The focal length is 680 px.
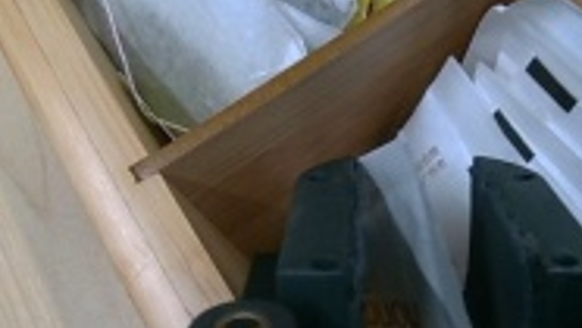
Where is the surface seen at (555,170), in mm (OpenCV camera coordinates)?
(40, 1, 100)

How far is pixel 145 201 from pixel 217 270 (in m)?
0.016

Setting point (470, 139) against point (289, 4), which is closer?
point (470, 139)

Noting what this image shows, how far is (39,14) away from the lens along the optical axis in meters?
0.120

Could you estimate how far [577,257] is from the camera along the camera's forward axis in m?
0.068

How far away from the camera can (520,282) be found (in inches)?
2.75

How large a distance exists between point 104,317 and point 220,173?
0.082 m

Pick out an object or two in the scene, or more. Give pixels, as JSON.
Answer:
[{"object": "white tea sachet", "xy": [423, 182]}]

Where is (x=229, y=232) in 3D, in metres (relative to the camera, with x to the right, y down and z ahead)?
(-0.011, 0.012, 0.124)

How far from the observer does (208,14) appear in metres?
0.121

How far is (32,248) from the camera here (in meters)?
0.187

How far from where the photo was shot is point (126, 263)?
3.88 inches

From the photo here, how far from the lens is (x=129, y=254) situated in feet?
0.324

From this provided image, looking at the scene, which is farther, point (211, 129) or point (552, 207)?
point (211, 129)

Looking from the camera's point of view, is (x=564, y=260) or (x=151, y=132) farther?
(x=151, y=132)

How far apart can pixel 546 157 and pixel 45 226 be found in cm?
13.8

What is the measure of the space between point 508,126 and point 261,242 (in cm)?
4.7

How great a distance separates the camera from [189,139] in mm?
103
